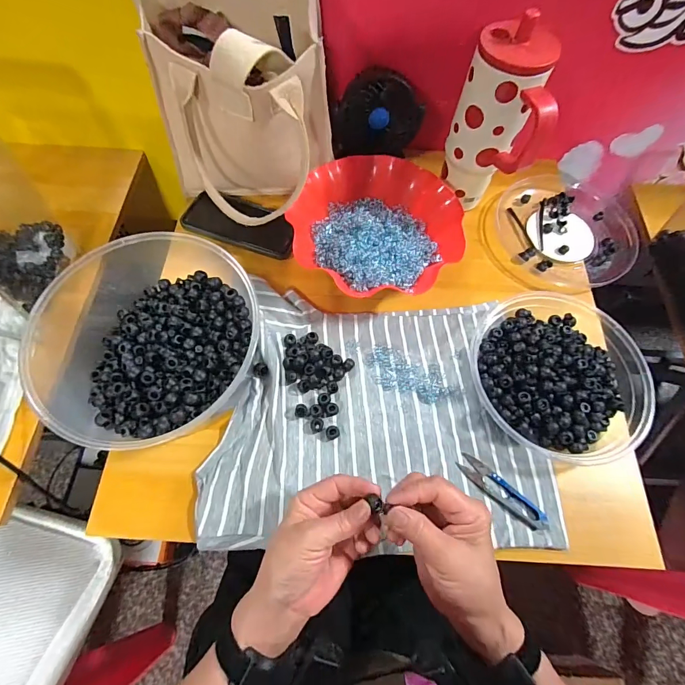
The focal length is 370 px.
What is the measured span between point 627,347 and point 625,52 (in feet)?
1.26

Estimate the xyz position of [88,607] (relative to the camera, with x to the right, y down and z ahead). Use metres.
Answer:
(-0.354, 0.368, 0.531)

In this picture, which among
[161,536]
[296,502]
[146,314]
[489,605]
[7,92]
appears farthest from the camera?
[7,92]

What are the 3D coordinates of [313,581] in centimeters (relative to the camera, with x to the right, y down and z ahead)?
(-2.4, 19.4, 31.1)

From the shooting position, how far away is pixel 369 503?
0.32 metres

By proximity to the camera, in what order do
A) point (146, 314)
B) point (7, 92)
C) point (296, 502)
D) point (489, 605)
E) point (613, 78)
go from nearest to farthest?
point (489, 605)
point (296, 502)
point (146, 314)
point (613, 78)
point (7, 92)

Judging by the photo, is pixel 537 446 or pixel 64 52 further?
pixel 64 52

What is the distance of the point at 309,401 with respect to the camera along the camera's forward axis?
443 millimetres

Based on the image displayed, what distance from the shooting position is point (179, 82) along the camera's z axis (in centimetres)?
37.7

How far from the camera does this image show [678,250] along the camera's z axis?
536 millimetres

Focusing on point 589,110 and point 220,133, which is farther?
point 589,110

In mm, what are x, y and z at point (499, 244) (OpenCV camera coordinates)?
(233, -145, 553)

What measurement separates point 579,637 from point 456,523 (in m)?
0.81

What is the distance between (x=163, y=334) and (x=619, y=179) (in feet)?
2.62

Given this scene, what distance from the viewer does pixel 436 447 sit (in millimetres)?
429

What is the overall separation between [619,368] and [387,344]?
0.29m

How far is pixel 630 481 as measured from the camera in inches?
16.79

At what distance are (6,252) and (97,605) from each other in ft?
1.73

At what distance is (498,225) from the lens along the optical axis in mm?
567

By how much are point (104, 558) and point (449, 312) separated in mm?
613

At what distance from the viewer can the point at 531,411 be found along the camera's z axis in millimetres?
423

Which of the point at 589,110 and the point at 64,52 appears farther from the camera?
the point at 64,52

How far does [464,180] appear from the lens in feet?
1.73
